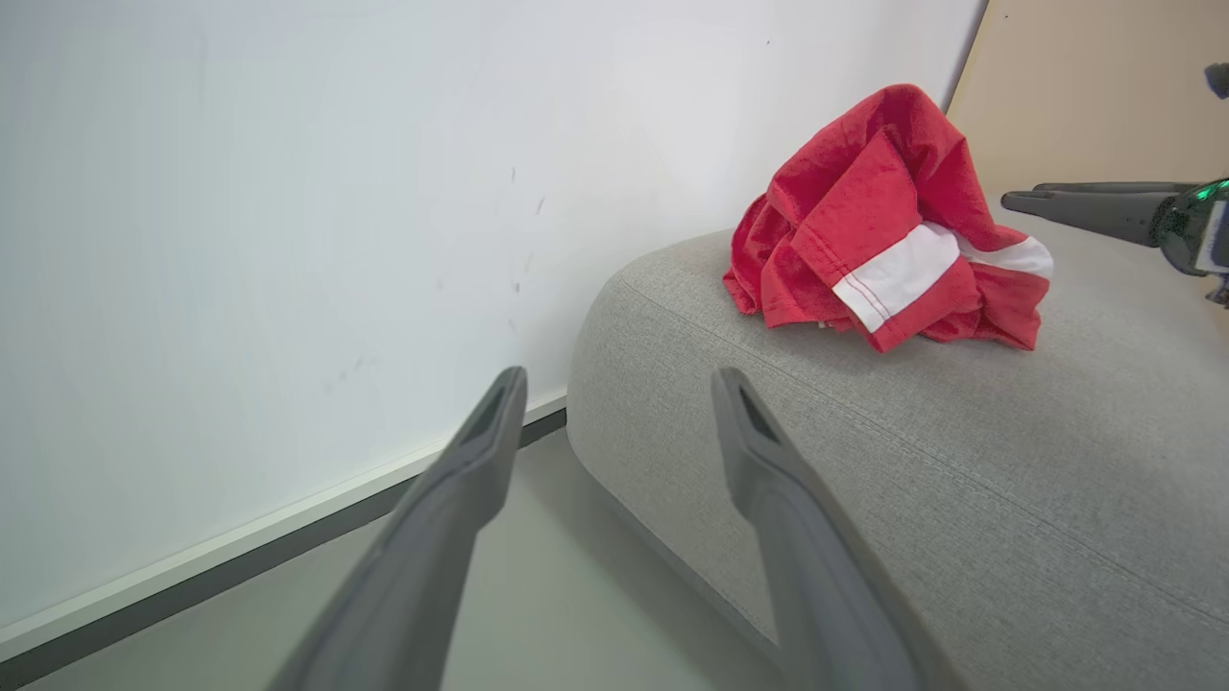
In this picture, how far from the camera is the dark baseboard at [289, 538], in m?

Approximately 0.491 m.

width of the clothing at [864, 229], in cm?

About 20.5 cm across.

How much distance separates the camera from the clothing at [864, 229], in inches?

That's 12.4 in.

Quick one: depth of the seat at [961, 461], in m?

Estimated at 0.287 m.

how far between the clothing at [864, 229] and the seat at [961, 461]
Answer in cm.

roughly 16.2 cm

